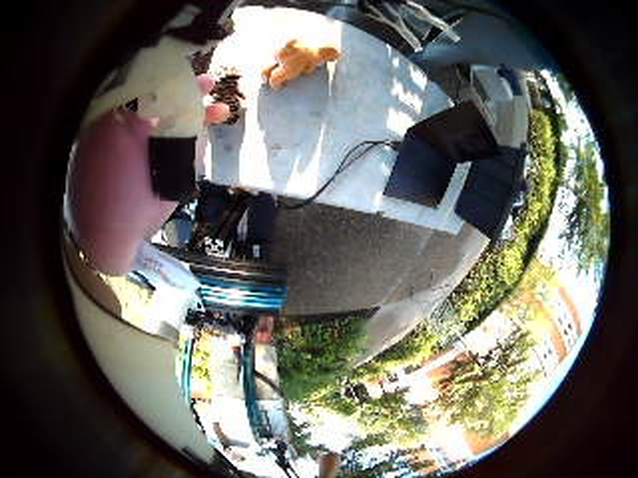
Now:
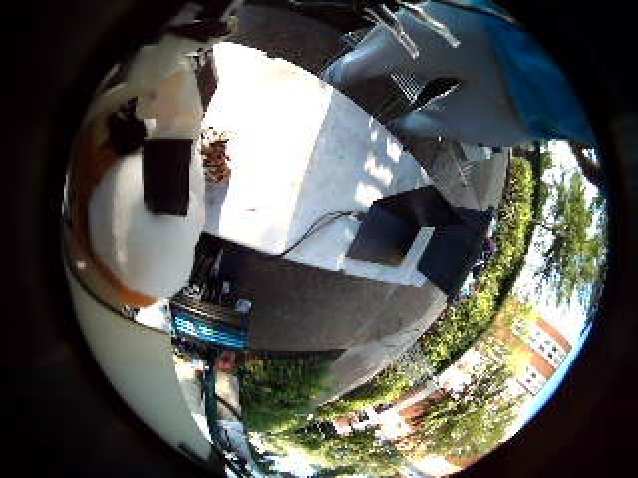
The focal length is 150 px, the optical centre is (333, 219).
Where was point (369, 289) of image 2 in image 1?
[402, 243]
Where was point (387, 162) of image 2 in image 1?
[414, 89]
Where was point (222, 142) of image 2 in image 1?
[233, 77]
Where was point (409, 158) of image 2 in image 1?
[435, 88]
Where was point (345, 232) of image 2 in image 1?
[380, 165]
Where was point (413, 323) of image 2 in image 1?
[445, 279]
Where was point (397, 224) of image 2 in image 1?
[433, 158]
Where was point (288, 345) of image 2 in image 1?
[324, 307]
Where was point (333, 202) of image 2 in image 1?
[365, 130]
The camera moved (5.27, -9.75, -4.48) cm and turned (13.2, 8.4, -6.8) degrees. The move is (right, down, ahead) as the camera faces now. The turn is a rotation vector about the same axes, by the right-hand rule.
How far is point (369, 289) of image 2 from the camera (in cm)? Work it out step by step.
In image 1: (402, 243)
Lens distortion: small
Without the rotation = (402, 243) rotated by (-13.2, -8.4, 6.8) degrees = (375, 285)
Parallax in x = 375 - 369 = 6 px, too small to triangulate
Estimated depth ≈ 147.3 cm
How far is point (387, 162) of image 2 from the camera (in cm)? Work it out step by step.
In image 1: (414, 89)
Lens distortion: too large to triangulate
Estimated depth ≈ 53.7 cm
